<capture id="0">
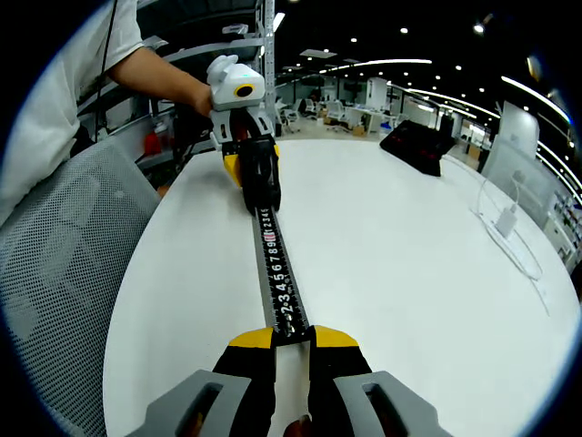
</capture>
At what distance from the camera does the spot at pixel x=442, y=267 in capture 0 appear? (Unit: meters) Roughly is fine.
0.16 meters
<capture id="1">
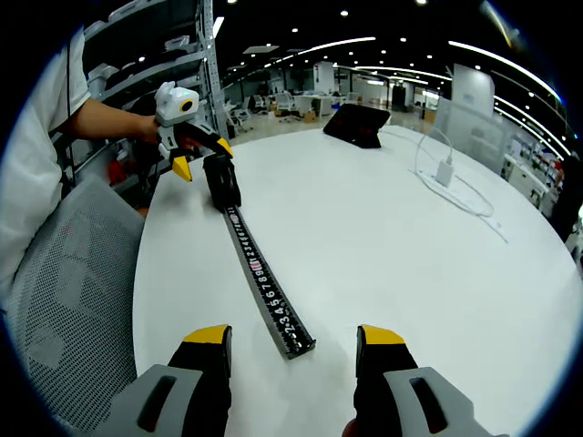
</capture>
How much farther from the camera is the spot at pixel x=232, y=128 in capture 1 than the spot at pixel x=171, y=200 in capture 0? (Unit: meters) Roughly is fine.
2.99 meters
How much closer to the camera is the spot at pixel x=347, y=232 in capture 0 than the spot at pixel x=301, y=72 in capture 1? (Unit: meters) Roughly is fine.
4.16 meters
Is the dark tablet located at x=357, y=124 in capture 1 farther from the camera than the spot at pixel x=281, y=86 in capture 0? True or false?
false
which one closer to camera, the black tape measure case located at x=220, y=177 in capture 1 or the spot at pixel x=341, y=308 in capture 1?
the spot at pixel x=341, y=308 in capture 1
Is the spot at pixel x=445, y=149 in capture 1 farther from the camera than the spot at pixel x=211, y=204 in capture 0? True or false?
true
